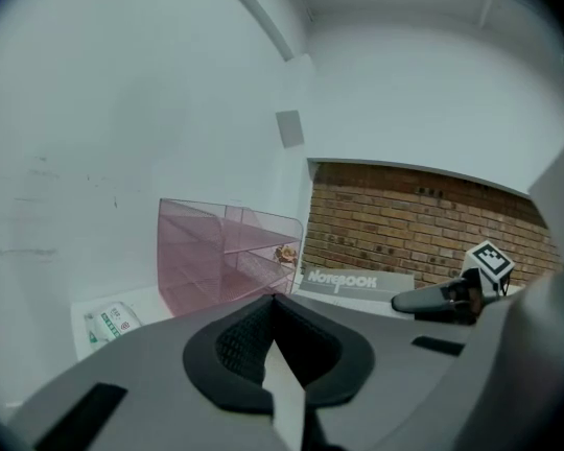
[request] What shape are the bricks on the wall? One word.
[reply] Rectangular
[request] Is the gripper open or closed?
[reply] The gripper looks partly open, with a gap between its fingers.
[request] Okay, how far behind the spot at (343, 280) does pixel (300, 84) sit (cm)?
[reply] Depth-wise, pixel (300, 84) exceeds the spot at (343, 280) by 49.1 centimetres.
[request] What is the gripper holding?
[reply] The gripper doesn't appear to be holding anything.
